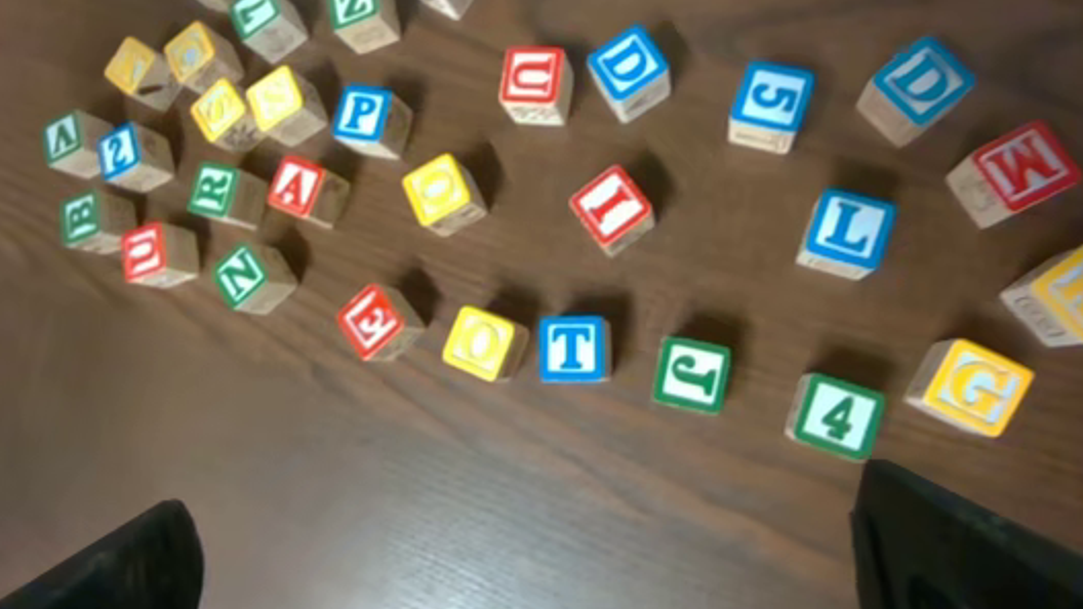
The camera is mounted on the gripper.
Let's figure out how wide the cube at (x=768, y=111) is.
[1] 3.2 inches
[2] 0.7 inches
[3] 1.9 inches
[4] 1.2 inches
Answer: 4
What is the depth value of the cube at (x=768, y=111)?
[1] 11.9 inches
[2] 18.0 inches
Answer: 1
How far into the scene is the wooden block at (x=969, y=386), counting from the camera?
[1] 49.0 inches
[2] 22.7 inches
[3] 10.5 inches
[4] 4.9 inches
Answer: 3
